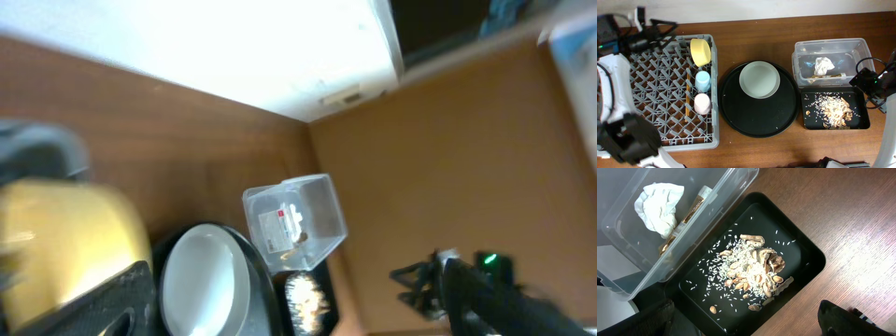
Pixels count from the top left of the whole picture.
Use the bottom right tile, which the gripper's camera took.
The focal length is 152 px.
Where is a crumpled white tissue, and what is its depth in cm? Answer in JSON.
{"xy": [660, 202], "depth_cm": 27.5}
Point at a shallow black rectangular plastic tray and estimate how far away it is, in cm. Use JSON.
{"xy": [803, 256], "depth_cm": 30.1}
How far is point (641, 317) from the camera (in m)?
0.068
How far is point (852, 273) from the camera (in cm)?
29.9
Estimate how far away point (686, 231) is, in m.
0.218
